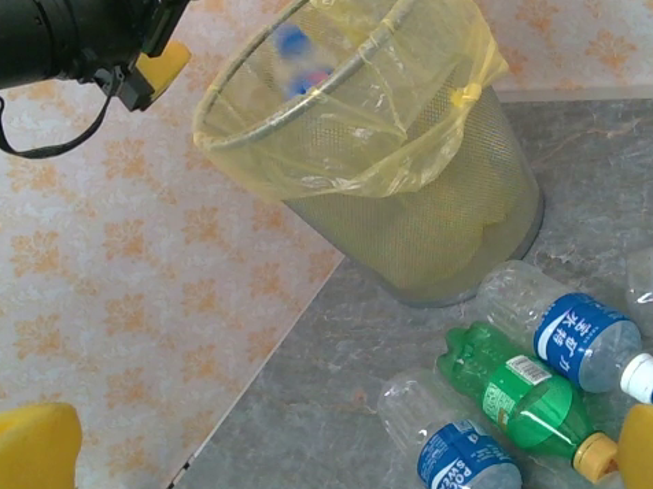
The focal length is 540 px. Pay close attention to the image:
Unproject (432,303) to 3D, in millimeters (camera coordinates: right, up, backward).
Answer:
(111, -61, -559)

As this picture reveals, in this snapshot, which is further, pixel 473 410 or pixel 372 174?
pixel 473 410

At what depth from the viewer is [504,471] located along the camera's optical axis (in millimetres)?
368

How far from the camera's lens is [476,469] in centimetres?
36.6

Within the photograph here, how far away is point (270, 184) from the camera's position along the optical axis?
446 mm

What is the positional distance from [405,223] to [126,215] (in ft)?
1.146

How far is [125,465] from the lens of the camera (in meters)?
0.699

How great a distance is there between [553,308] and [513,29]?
0.416 metres

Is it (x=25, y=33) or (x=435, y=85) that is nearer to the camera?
(x=25, y=33)

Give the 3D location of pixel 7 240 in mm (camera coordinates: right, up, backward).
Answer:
(-338, 5, -580)

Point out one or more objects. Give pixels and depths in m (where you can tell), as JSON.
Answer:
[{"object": "clear bottles", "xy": [468, 473]}, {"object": "green bottle", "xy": [523, 397], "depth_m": 0.377}]

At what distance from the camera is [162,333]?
0.692 metres

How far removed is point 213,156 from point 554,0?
42.9cm

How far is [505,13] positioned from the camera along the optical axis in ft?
2.115

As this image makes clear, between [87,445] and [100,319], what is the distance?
15.9 cm

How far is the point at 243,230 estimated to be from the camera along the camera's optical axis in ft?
2.378

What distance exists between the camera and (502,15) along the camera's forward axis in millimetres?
652

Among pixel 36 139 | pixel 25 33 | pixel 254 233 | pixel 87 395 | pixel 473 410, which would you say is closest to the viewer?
pixel 25 33
